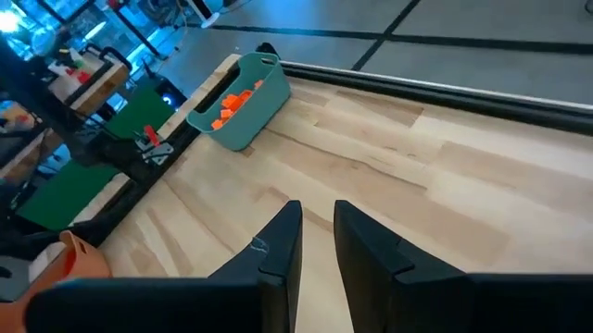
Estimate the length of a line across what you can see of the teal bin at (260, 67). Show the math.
Real size ≈ 18.4 cm
Opposite edges: (211, 136), (279, 64)
Apparent size = √((279 − 211)² + (136 − 64)²) = 99 px
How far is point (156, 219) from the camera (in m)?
0.603
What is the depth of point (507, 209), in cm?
31.7
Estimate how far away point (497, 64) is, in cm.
145.5
